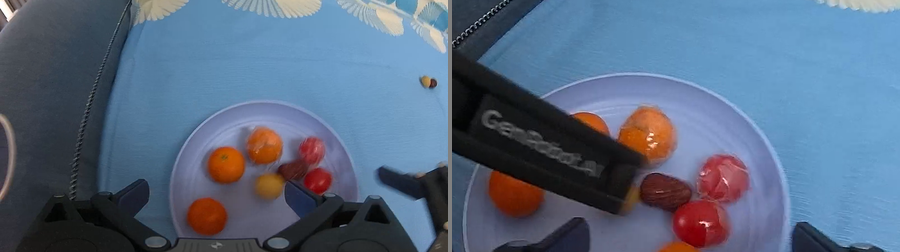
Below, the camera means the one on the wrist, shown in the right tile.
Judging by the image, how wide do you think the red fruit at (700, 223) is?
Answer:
32 mm
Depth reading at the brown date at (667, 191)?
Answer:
218 mm
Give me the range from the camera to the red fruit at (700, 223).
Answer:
198 mm
